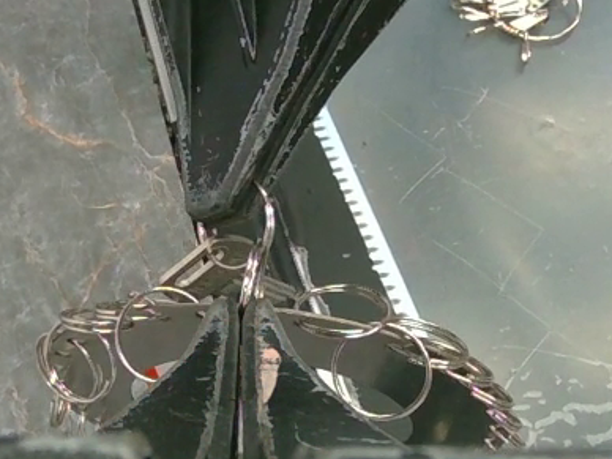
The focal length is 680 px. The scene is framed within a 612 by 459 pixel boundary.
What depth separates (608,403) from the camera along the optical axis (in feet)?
1.460

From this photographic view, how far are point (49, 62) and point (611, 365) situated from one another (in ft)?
1.670

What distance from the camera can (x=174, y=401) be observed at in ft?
0.298

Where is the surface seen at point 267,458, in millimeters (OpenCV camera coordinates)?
(-4, 24, 72)

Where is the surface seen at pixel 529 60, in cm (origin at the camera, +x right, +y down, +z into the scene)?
(19.3, -14.7, 61.2)

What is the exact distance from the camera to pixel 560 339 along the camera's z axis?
1.533 feet

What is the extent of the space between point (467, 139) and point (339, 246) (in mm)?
148

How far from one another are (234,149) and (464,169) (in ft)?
1.370

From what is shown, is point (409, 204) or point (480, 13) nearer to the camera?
point (409, 204)

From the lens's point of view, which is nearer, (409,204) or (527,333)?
(527,333)

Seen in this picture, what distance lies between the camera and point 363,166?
21.32 inches

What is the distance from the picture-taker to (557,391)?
44.8 cm

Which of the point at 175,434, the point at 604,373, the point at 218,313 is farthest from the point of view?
the point at 604,373

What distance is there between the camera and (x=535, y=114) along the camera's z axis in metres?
0.578

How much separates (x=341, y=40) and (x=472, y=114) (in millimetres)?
449

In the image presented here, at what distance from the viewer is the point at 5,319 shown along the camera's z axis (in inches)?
18.08

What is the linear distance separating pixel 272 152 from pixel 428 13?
0.534 meters

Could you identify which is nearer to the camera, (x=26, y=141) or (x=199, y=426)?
(x=199, y=426)

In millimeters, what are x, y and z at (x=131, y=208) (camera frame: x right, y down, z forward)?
(-134, -16, 513)

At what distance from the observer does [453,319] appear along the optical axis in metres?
0.473

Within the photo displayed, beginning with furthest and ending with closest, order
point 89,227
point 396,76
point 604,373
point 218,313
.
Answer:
point 396,76, point 89,227, point 604,373, point 218,313

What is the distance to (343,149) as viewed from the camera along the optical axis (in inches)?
21.66

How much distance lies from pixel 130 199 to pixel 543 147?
0.329m
